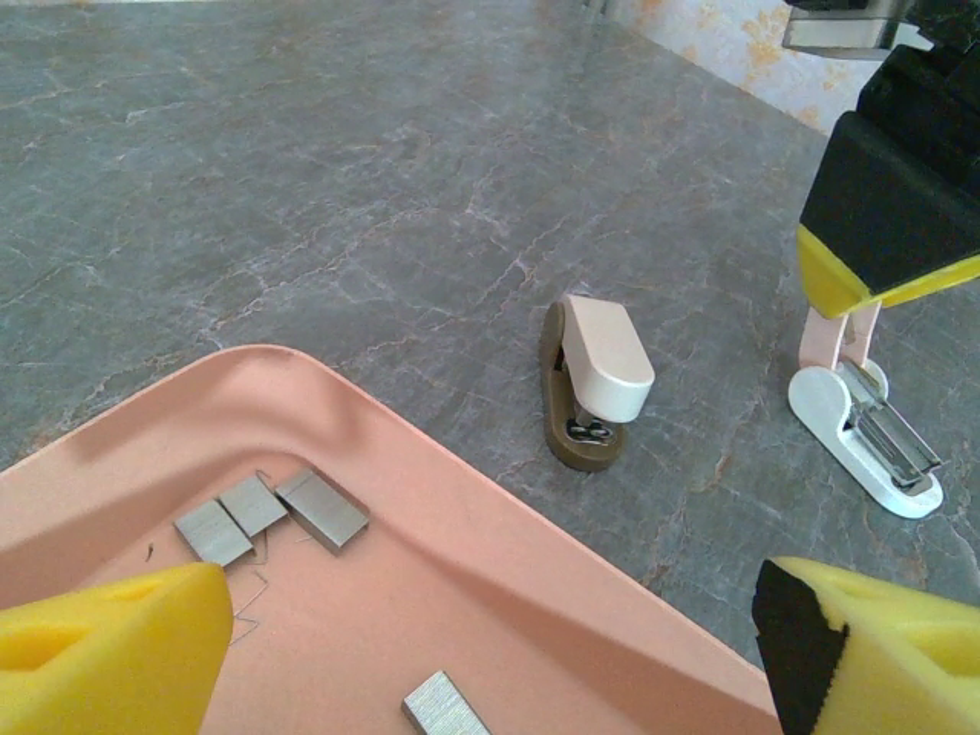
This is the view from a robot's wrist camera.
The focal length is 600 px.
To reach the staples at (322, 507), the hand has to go left.
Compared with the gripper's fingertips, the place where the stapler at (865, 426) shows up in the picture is higher.
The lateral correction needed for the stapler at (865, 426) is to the right.
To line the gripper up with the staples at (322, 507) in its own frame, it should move 5cm left and 4cm down.
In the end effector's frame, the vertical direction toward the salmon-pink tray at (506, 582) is down.
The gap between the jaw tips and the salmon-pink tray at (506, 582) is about 7cm.
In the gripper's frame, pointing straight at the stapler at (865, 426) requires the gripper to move down.
